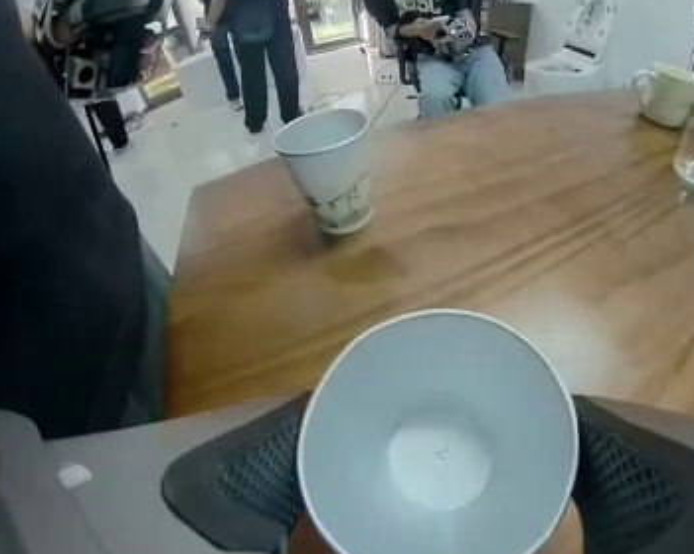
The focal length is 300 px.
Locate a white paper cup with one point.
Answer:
(437, 452)

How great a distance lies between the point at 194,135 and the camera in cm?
270.7

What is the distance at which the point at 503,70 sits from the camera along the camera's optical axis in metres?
1.054

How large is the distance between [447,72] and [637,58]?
1.432 m

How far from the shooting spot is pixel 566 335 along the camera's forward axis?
157mm

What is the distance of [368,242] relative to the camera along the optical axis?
252 millimetres

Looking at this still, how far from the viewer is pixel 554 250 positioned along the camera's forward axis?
0.643ft

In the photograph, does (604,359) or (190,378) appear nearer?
(604,359)

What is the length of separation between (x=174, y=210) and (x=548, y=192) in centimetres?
213.3

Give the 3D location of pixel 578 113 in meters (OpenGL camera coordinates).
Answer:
(0.336, 0.251, -0.319)

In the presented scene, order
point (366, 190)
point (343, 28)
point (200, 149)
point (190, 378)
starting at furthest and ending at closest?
point (343, 28) → point (200, 149) → point (366, 190) → point (190, 378)

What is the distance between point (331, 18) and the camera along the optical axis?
368.1 centimetres

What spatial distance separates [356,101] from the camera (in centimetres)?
234.2

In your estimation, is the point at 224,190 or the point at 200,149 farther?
the point at 200,149

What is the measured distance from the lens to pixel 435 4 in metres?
1.014

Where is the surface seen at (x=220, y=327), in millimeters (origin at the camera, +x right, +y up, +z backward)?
(-99, -39, -236)

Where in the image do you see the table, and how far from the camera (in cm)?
[493, 228], 22.6 cm

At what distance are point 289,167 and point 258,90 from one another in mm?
2406

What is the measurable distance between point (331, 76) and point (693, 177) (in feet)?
11.779
